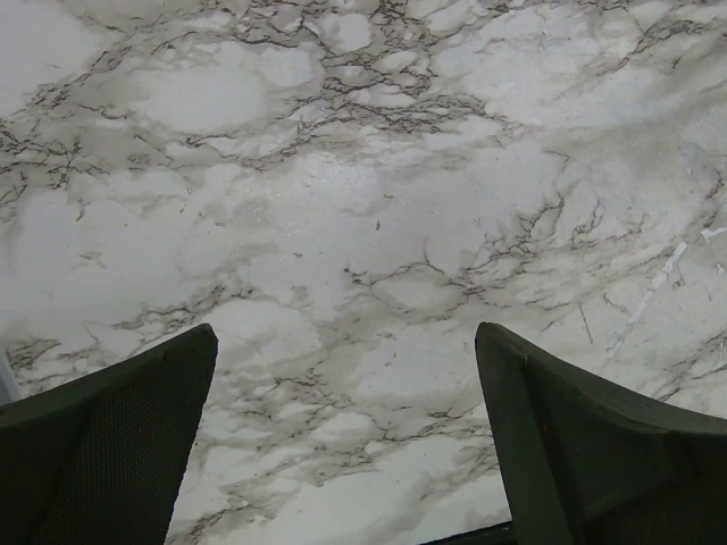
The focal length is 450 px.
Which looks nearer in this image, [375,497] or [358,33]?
[358,33]

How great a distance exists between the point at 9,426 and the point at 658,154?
0.336m

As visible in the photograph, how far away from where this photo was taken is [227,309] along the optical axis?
300mm

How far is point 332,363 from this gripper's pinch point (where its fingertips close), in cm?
16.5

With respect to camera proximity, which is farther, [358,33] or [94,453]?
[358,33]

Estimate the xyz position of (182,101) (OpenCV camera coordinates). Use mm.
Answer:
(-115, -109, 273)

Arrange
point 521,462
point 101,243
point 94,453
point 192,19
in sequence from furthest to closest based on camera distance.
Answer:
point 101,243 > point 192,19 > point 521,462 > point 94,453

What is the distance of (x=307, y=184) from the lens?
0.284 m

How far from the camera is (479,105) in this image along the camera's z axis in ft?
0.900

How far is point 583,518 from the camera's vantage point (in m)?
0.079

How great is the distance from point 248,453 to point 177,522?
0.082m

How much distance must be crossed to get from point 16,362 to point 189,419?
0.877ft

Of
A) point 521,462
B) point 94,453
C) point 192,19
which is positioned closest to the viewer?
point 94,453

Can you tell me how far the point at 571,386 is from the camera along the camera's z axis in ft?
0.297

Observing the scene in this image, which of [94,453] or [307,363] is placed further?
[307,363]

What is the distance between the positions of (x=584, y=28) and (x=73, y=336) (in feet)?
1.267

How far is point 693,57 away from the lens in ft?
0.883

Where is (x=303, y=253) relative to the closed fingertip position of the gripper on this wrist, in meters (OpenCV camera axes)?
(-0.035, -0.035, 0.143)

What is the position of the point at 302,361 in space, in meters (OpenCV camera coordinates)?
(-0.045, 0.057, 0.307)

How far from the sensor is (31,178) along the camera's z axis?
28.2cm

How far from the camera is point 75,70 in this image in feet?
0.884

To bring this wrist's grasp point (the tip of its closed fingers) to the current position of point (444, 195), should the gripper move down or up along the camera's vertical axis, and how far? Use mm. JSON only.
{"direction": "up", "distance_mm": 71}

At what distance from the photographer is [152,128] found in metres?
0.277

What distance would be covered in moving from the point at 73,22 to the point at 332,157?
17.3cm

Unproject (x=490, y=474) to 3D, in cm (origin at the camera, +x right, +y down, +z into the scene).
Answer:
(9.0, 14.4, 32.5)

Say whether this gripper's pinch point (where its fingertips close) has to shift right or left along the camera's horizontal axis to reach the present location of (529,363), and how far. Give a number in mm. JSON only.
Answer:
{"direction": "right", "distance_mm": 45}

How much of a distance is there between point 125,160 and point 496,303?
10.17 inches
